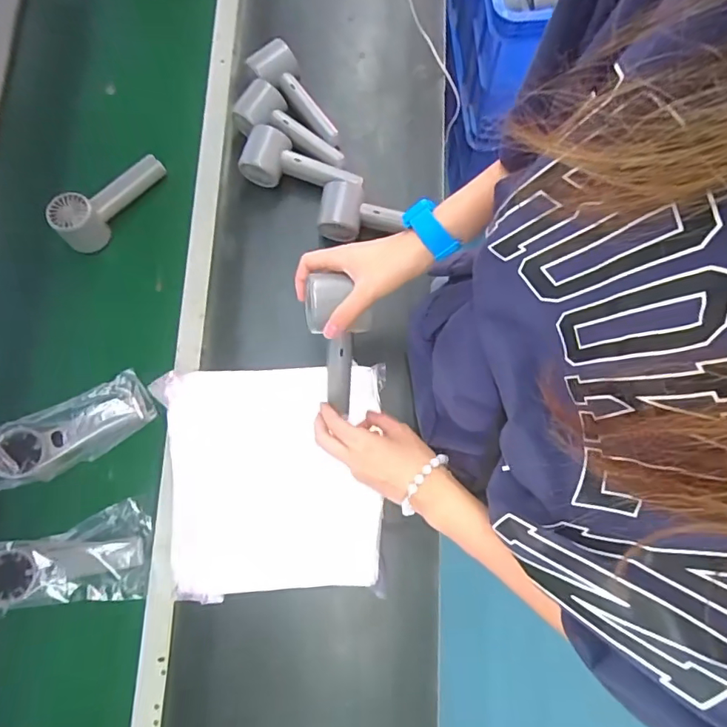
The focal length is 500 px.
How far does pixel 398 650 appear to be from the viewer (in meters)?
0.589

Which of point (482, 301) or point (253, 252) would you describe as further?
point (253, 252)

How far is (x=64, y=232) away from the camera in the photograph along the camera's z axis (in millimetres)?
617

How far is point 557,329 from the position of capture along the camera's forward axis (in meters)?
0.316

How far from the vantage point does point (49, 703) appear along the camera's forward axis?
785 millimetres

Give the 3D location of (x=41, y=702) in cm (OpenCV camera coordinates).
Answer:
(-50.5, 53.2, 78.1)

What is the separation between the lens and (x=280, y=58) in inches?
25.69

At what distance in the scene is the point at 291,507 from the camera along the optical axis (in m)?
0.604

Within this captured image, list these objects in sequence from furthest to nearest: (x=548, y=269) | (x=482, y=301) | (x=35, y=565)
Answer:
(x=35, y=565)
(x=482, y=301)
(x=548, y=269)

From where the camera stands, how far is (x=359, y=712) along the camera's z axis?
0.573 m

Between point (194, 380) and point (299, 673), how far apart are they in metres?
0.362

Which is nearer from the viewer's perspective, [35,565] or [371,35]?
[35,565]

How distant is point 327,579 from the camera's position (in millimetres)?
573

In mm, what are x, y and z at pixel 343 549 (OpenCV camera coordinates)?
(-24, 218, 584)

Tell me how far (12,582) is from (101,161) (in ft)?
1.792

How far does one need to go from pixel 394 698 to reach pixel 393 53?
844mm

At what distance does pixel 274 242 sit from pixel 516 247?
1.342ft

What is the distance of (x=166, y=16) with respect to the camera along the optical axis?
780 mm

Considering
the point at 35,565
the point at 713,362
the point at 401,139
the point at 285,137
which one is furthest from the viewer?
the point at 401,139

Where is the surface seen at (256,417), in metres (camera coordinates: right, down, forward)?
(-0.133, 0.068, 0.622)

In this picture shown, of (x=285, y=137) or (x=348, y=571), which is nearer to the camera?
(x=348, y=571)

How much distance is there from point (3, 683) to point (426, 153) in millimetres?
1043

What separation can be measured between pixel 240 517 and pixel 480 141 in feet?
2.942
